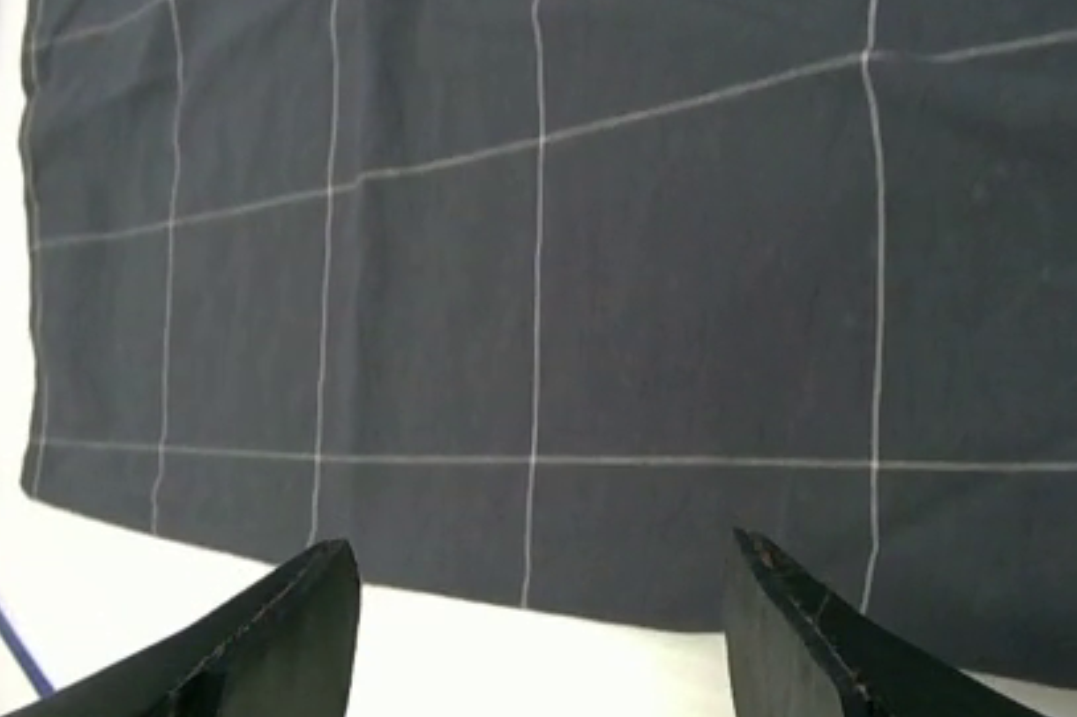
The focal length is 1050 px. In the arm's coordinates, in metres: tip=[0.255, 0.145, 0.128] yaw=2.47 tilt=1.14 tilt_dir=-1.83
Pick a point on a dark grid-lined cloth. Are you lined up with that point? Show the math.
Dark grid-lined cloth: at (562, 181)
Going straight down, the gripper lands at: (862, 546)
Gap right in the image ≈ -0.079 m
Gap up in the image ≈ 0.098 m
Image right, in the arm's axes = (cos(yaw), sin(yaw)) = (cos(2.47), sin(2.47)) = (-0.783, 0.622)
Image up, in the arm's axes = (-sin(yaw), cos(yaw)) = (-0.622, -0.783)
Move = gap right × image right + gap up × image up = -0.079 × (-0.783, 0.622) + 0.098 × (-0.622, -0.783) = (0.001, -0.126) m
Goal = tip + move = (0.255, 0.145) + (0.001, -0.126) = (0.256, 0.019) m
Distance to move = √(0.001² + (-0.126)²) = 0.126 m
Lined up (within 0.02 m)? 0.126 ≥ 0.02, so no
